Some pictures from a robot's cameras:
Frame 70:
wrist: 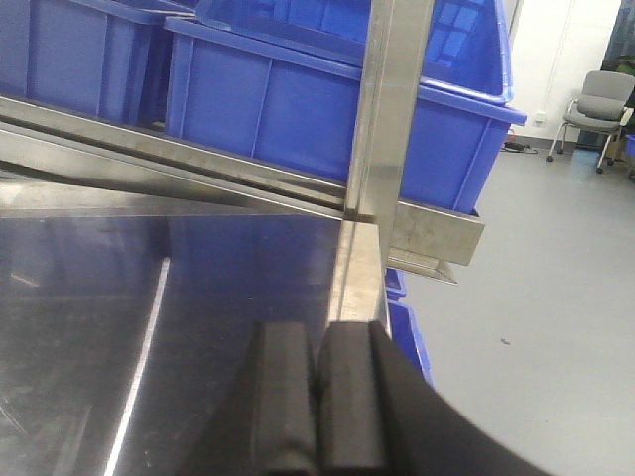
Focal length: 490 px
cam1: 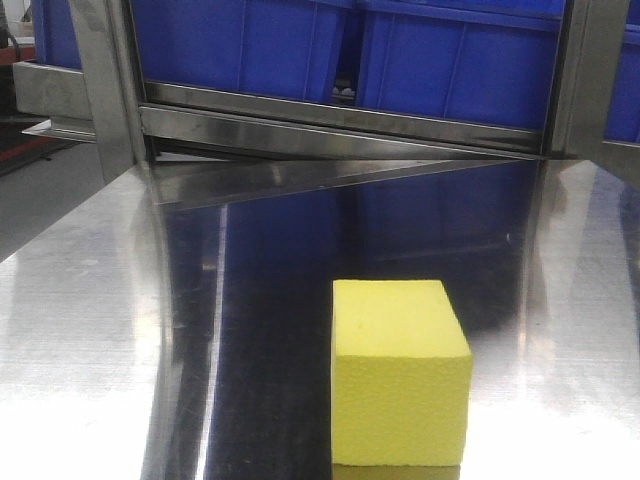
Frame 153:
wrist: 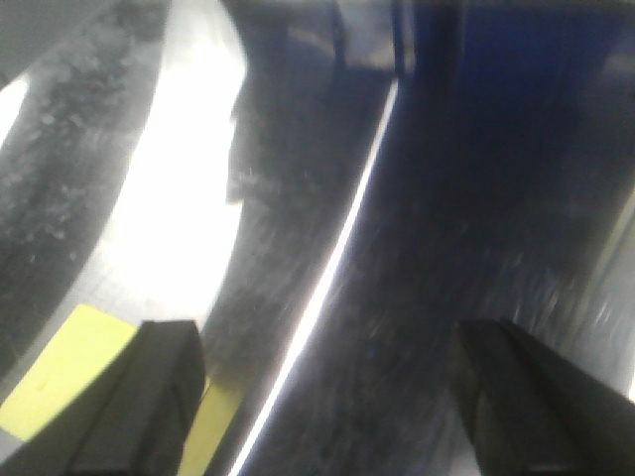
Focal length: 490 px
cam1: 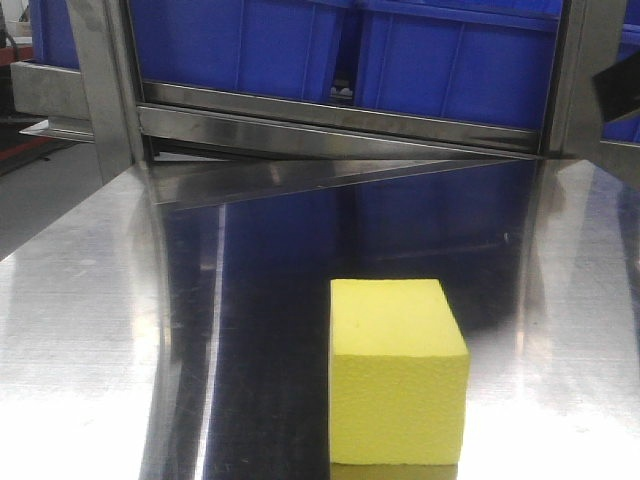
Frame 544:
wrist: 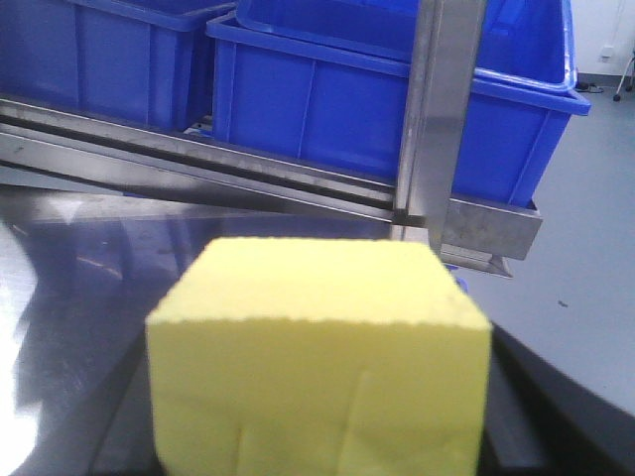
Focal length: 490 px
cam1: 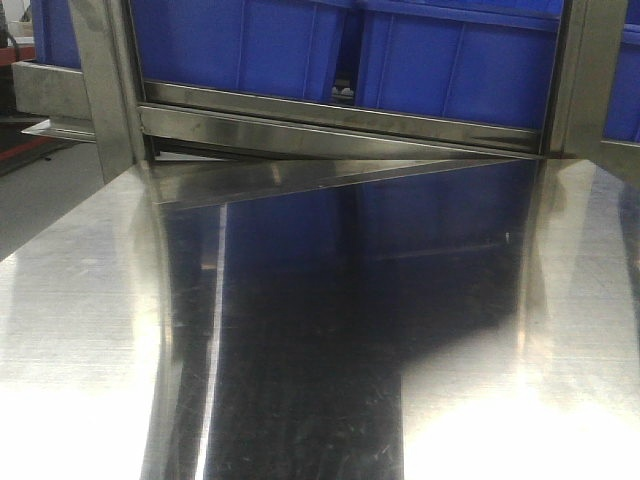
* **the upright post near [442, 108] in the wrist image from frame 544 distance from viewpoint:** 22 inches
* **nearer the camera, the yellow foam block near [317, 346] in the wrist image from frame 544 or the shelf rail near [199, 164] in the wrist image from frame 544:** the yellow foam block
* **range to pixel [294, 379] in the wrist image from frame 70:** 4 inches
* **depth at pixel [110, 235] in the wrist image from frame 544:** 22 inches
